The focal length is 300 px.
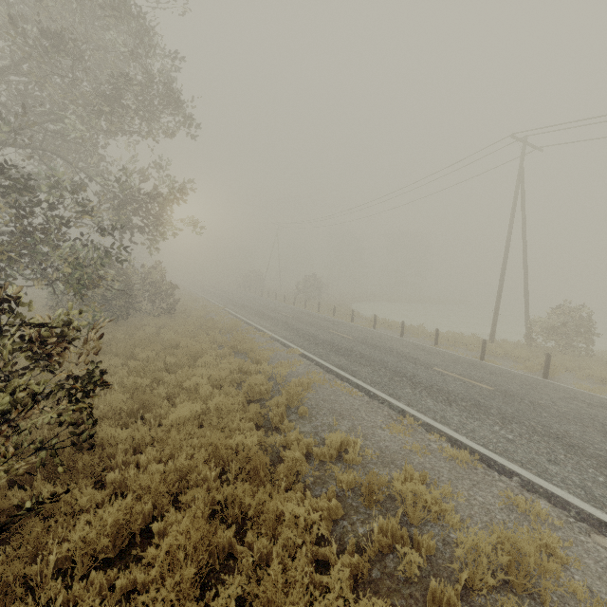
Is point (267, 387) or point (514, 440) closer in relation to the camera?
point (514, 440)

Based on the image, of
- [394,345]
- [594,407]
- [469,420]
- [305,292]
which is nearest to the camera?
[469,420]

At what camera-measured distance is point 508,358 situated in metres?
15.2

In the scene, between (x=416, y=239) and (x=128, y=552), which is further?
(x=416, y=239)

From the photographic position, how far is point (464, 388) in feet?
31.5

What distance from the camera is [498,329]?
28453 mm

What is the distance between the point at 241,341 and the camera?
1356 cm

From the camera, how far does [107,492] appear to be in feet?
15.5

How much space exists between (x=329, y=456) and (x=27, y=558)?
4416mm

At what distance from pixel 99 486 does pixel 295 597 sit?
380cm

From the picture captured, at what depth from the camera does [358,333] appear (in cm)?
1780

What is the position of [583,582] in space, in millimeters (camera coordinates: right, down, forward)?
(3420, 3408, 3703)

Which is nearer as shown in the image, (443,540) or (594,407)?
(443,540)

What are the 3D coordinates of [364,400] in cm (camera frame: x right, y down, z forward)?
(178, 282, 881)

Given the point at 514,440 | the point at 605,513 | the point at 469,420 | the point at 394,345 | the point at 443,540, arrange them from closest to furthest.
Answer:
the point at 443,540, the point at 605,513, the point at 514,440, the point at 469,420, the point at 394,345

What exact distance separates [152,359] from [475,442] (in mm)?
9378

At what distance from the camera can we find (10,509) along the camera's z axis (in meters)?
4.18

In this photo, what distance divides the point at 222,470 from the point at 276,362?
6335 millimetres

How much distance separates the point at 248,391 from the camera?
841 cm

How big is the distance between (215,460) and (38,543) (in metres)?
2.51

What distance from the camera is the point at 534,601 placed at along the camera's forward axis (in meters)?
3.48

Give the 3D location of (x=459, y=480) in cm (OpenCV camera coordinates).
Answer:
(285, 323, 554)
